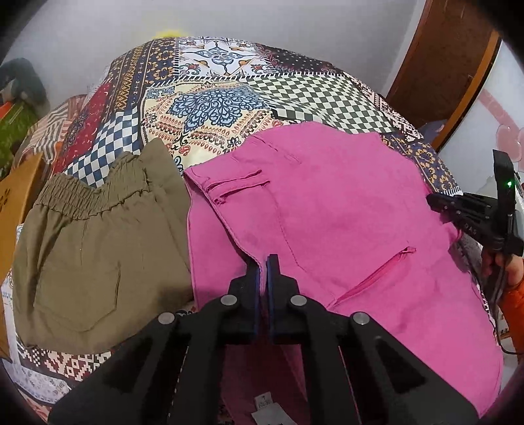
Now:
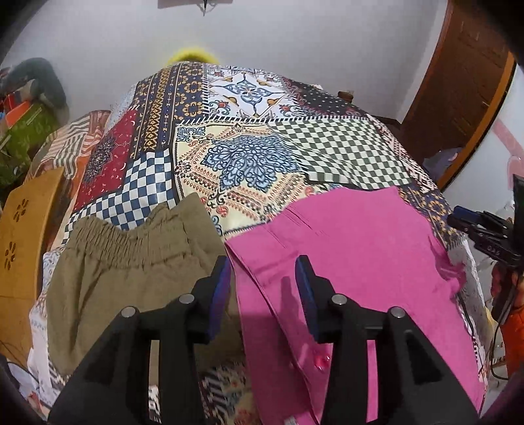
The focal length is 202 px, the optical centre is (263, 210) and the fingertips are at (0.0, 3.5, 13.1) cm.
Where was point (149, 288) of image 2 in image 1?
[106, 235]
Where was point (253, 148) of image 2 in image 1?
[219, 93]
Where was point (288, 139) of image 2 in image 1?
[259, 90]
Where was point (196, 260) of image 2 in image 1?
[152, 195]
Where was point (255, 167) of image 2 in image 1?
[220, 107]
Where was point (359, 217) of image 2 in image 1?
[334, 146]
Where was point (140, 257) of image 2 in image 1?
[100, 205]
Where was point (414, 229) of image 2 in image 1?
[401, 169]
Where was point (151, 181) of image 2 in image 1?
[118, 136]
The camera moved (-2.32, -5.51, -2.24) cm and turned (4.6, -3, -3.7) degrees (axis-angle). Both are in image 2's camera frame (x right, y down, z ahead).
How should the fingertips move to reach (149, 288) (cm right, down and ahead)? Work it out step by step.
Match in image 1: (106, 235)
Lens distortion: too large to triangulate
Depth by eye ≈ 16.7 cm
Right of the camera ≈ -11.4 cm
Down from the camera ≈ 7.8 cm
Offset = (right, down, depth) − fingertips = (-11.4, 7.8, 16.7) − (0.0, 3.5, 13.1) = (-11.4, 4.3, 3.6) cm
If I closed now, would that point be between the fingertips? no
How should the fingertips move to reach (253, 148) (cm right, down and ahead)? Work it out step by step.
Match in image 1: (219, 93)
Lens distortion: too large to triangulate
Depth by eye ≈ 27.0 cm
Right of the camera ≈ -1.3 cm
Down from the camera ≈ -8.5 cm
Offset = (right, down, depth) − fingertips = (-1.3, -8.5, 27.0) − (0.0, 3.5, 13.1) = (-1.3, -12.0, 13.9) cm
If I closed now, would that point be between the fingertips? no
